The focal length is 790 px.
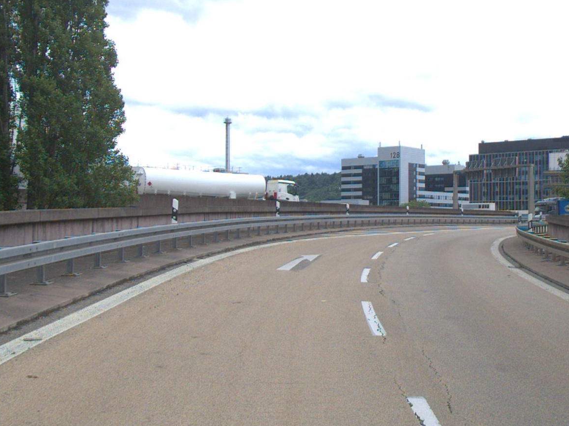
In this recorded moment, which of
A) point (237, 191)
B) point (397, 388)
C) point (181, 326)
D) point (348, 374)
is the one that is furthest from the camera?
point (237, 191)

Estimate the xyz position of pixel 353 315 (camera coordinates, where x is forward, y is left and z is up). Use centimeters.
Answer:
(1057, -93, -132)

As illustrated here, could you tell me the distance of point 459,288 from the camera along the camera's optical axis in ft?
47.4

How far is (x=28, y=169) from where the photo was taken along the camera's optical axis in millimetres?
28643

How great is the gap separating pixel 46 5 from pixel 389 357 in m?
26.1

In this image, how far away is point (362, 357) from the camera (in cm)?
784

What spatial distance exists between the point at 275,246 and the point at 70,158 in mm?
10226

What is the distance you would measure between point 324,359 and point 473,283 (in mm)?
8606

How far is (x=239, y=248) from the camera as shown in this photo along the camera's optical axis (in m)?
22.5

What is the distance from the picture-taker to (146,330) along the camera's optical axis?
898 centimetres

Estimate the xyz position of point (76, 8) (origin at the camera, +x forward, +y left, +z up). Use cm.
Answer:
(3148, 808, 761)

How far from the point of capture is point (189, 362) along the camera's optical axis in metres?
7.43

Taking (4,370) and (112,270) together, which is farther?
(112,270)

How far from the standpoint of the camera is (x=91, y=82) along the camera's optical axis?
31.5m

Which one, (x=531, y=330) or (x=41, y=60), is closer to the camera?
(x=531, y=330)

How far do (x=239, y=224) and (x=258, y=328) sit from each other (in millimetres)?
15937

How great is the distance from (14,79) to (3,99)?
5.51 ft

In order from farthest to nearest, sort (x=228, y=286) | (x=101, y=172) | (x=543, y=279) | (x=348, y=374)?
(x=101, y=172) > (x=543, y=279) > (x=228, y=286) > (x=348, y=374)

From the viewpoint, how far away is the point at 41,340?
8257 millimetres

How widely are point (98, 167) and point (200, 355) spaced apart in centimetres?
2479

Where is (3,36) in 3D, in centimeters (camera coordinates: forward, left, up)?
(2999, 1026, 620)

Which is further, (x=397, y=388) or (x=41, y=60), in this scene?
(x=41, y=60)

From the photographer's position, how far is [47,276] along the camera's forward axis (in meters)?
12.2
